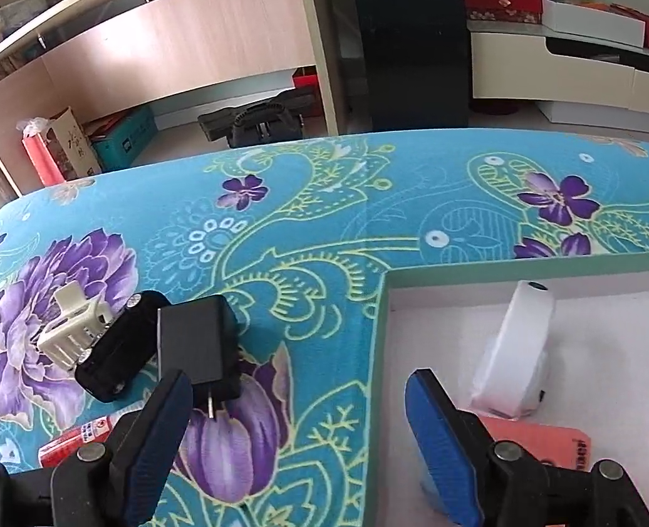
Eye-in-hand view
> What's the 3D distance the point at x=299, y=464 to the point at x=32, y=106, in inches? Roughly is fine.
About 66 inches apart.
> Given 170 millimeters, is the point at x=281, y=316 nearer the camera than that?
Nope
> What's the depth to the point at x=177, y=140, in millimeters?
Roughly 1470 millimeters.
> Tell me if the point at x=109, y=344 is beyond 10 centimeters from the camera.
Yep
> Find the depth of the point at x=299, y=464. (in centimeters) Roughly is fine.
That's 16 centimeters.
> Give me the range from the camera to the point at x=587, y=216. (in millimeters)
The camera is 226 millimeters from the point at x=587, y=216.
